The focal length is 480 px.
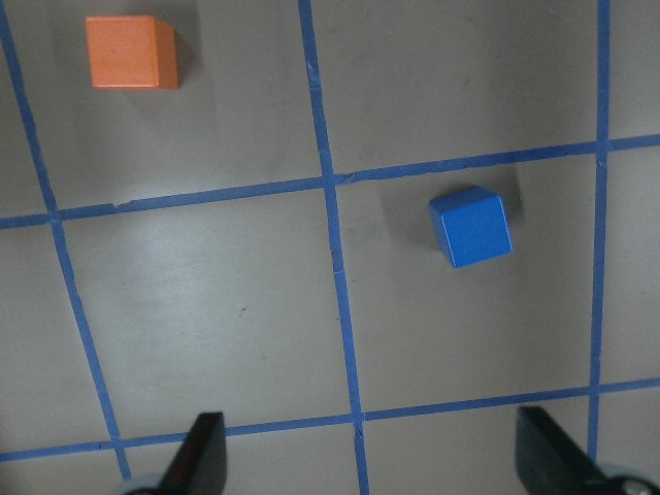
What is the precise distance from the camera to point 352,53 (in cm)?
39.0

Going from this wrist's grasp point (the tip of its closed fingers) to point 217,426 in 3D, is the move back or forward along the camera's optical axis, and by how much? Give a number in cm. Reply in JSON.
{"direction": "back", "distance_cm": 2.4}

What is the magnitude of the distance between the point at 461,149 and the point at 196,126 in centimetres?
22.6

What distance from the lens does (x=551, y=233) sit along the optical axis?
0.431 m

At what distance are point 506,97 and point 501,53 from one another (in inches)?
1.39

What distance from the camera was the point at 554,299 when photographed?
448 mm

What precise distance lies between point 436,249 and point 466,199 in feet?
0.199

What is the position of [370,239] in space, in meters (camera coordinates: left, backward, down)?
(-0.035, -0.432, -0.007)

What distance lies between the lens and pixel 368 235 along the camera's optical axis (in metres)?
0.430

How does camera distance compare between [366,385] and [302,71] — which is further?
[366,385]

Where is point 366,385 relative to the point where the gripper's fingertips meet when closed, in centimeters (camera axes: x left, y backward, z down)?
(-2.2, -31.1, 7.8)

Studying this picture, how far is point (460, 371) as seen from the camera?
1.536ft

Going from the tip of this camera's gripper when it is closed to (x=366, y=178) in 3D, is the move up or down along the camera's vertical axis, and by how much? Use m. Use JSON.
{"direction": "up", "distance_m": 0.117}

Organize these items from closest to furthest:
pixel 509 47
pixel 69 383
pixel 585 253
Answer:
pixel 509 47 → pixel 585 253 → pixel 69 383

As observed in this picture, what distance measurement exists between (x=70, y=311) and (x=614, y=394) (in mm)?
533

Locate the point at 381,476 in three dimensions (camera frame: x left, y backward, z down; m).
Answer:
(-0.051, -0.500, 0.240)

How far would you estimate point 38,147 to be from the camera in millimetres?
407

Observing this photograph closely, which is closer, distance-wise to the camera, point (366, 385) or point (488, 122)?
point (488, 122)

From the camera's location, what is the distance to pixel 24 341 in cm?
45.6

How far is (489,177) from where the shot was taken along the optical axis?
16.43 inches

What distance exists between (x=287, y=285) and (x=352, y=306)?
2.52 inches

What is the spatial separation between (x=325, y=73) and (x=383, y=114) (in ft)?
0.191

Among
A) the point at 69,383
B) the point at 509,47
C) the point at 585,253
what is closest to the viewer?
the point at 509,47

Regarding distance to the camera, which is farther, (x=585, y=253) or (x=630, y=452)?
(x=630, y=452)

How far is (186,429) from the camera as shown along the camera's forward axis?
1.585ft

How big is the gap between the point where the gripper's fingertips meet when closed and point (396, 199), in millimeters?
284

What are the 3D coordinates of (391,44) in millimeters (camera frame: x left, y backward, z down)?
(-48, -388, -164)
